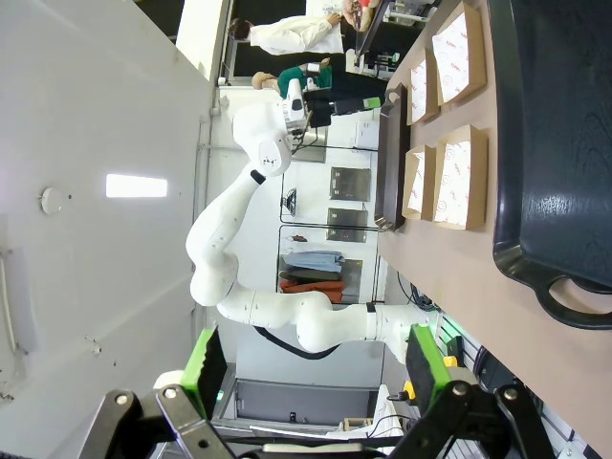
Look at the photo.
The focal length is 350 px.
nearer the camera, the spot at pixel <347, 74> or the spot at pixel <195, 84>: spot at pixel <347, 74>
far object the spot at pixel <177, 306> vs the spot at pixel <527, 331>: spot at pixel <177, 306>
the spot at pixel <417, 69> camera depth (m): 0.67
